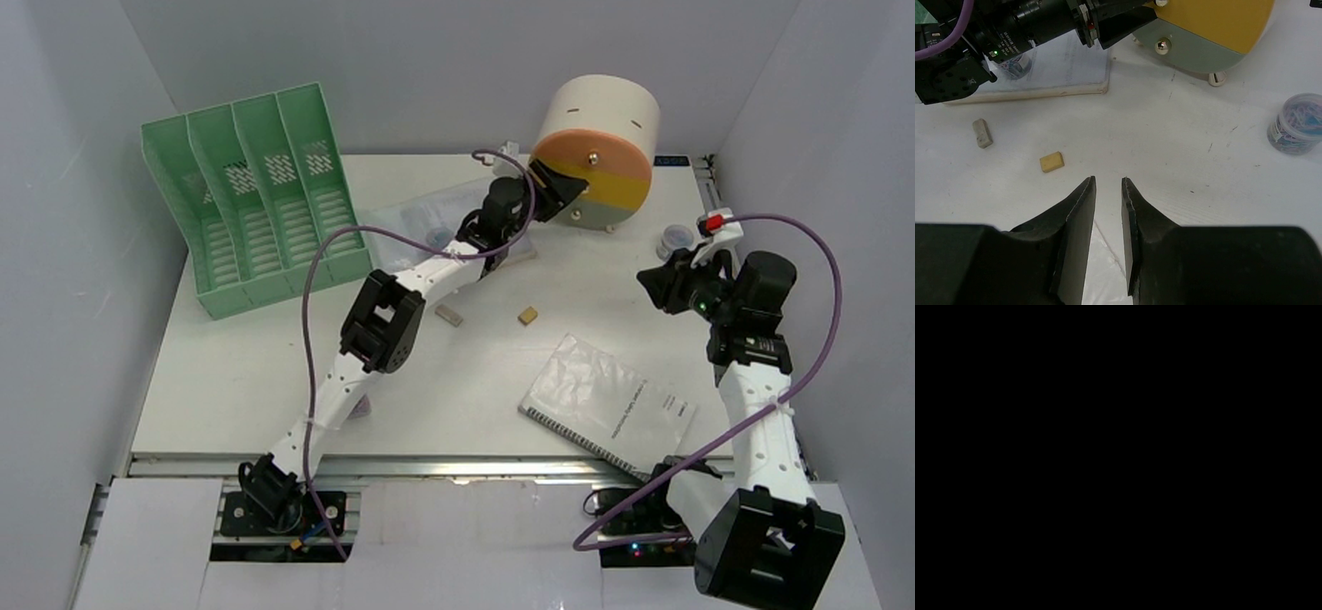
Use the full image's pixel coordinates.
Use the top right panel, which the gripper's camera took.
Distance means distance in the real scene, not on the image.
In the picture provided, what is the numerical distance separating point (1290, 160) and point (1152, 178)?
0.178m

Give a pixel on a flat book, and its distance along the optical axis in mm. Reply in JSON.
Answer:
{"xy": [1062, 76], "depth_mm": 441}

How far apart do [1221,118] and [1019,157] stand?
0.316m

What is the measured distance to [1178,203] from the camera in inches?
12.82

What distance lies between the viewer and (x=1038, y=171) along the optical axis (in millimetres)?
383

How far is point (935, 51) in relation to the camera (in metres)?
0.234

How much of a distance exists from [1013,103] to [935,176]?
7.07 inches

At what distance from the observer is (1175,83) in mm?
395

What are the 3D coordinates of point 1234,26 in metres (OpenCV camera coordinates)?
(0.125, -0.140, 0.265)

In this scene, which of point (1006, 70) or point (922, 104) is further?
point (922, 104)

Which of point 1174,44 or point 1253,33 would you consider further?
point 1174,44

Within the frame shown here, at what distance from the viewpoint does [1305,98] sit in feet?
0.964

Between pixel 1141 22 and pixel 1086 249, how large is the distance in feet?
0.947

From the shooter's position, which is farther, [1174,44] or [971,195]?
[971,195]

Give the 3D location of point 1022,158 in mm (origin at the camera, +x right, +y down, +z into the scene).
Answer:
(-153, 4, 397)

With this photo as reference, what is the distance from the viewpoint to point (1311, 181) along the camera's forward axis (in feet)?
0.998

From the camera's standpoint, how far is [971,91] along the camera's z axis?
0.285 meters

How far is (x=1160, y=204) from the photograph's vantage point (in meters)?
0.329
